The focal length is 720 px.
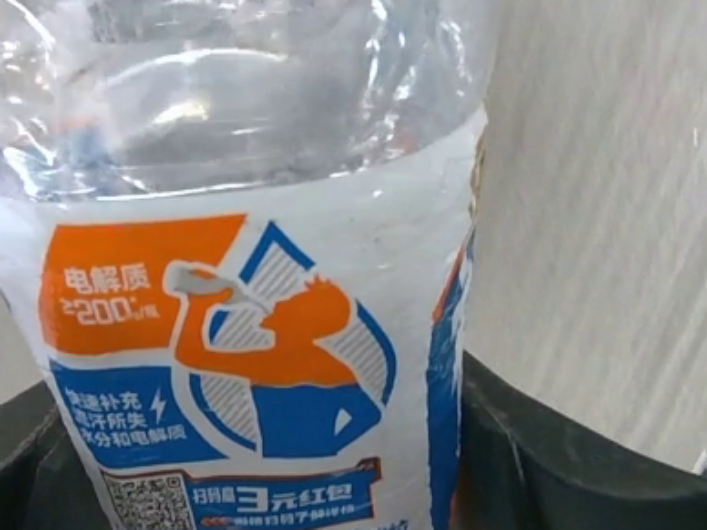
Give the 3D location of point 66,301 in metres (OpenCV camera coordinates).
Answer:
(-0.030, 0.004, 0.072)

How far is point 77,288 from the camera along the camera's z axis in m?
0.07

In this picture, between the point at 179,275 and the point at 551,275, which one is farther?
the point at 551,275

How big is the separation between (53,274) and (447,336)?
0.146 ft

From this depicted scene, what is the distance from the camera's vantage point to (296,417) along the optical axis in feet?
0.27

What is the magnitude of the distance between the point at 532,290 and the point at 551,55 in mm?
102

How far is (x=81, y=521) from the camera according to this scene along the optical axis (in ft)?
0.30

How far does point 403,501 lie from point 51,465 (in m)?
0.04

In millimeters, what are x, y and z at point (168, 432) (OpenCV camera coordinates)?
(-22, 20, 83)

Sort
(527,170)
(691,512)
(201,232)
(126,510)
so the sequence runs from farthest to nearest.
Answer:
(527,170), (126,510), (201,232), (691,512)

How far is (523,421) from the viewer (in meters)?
0.09

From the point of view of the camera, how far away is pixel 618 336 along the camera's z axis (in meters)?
0.32

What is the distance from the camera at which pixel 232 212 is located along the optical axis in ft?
0.23

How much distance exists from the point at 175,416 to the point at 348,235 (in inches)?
1.19

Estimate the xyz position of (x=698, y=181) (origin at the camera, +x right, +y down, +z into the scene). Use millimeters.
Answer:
(140, -34, 301)

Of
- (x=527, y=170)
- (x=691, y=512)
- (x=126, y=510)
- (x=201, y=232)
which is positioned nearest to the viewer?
(x=691, y=512)

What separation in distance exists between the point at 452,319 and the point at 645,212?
0.826 feet

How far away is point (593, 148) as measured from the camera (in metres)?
0.31

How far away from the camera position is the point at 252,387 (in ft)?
0.26

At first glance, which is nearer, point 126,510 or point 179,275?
point 179,275

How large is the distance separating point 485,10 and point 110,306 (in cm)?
26.3

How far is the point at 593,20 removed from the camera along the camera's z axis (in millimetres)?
295

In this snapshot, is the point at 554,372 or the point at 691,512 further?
the point at 554,372
